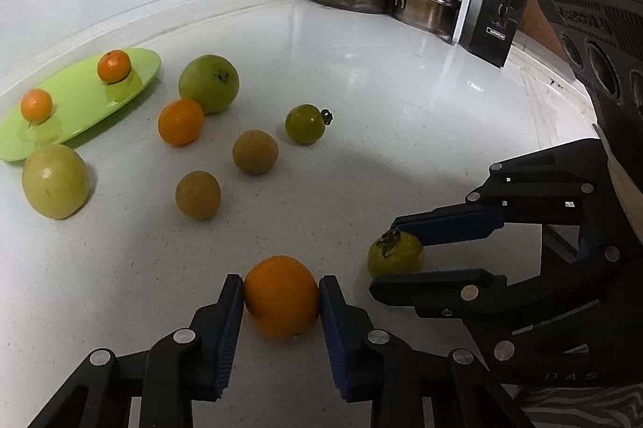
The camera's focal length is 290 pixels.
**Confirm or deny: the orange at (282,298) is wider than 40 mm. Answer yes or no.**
no

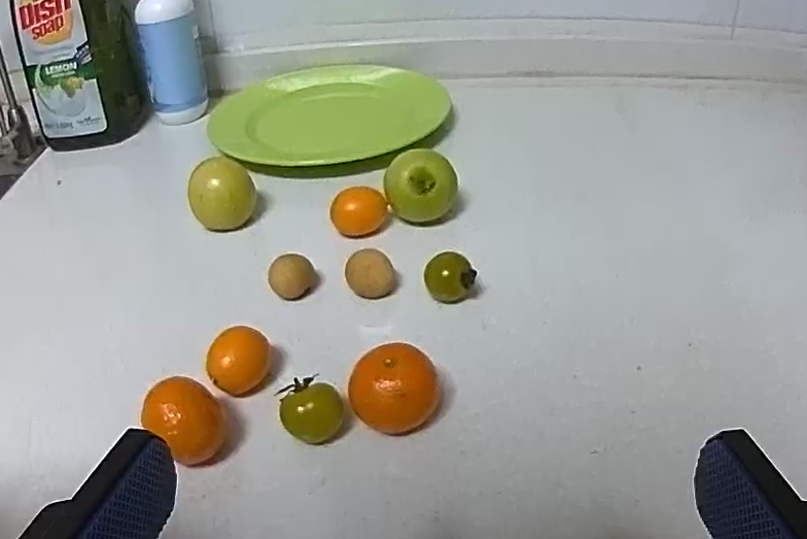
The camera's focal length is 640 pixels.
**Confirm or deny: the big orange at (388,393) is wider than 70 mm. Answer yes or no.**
no

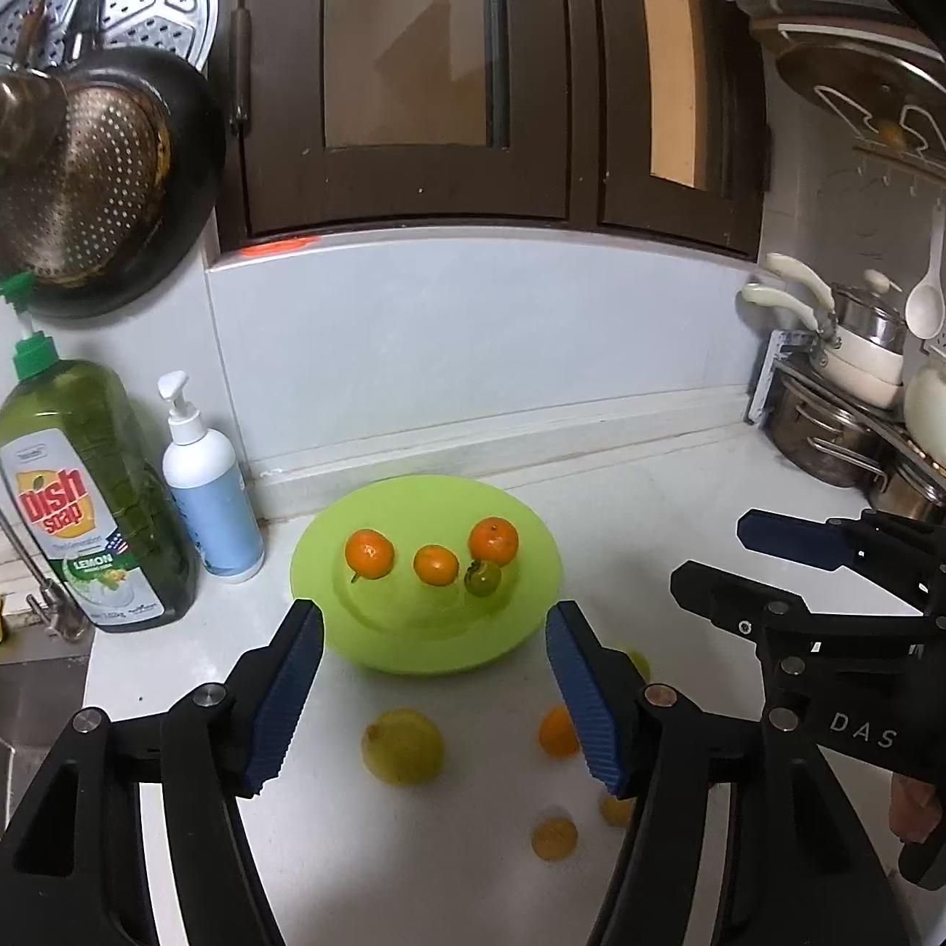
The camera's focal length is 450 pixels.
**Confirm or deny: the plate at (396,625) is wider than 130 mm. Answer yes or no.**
yes

